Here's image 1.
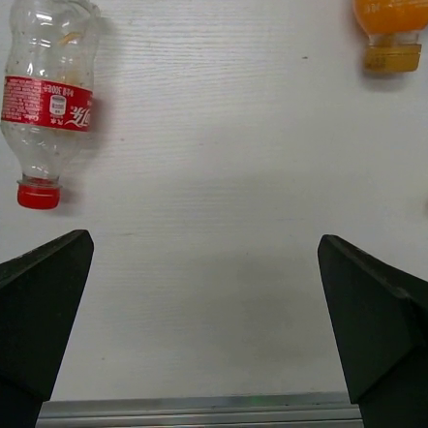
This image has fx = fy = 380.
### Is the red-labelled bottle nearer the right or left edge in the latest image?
left

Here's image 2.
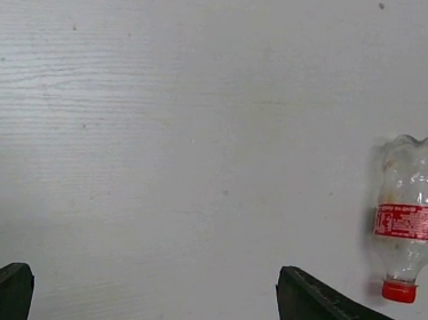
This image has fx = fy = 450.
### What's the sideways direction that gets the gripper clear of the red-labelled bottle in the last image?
left

